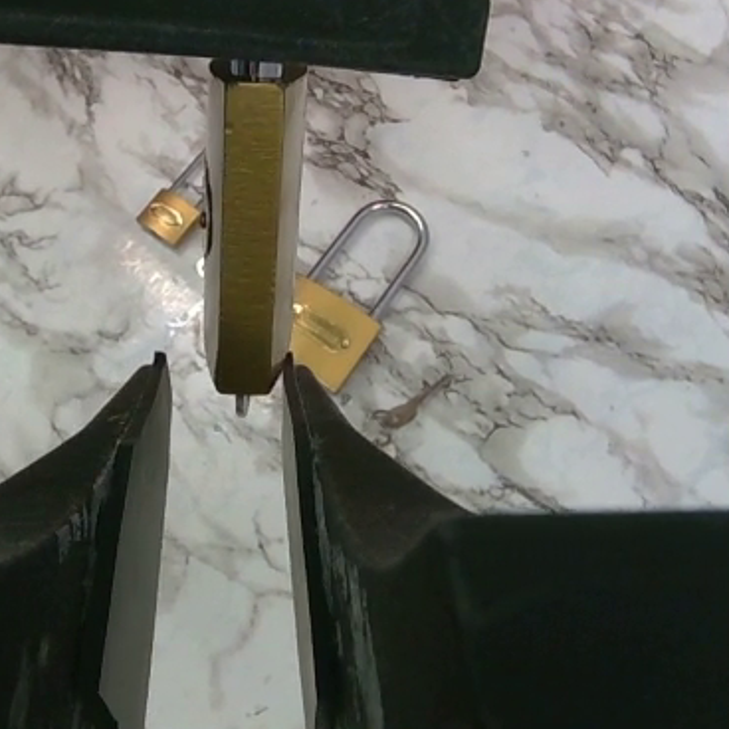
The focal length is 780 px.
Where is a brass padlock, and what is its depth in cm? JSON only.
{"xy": [333, 329], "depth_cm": 41.6}
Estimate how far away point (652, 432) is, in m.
0.390
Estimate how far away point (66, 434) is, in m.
0.429
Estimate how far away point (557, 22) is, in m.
0.485
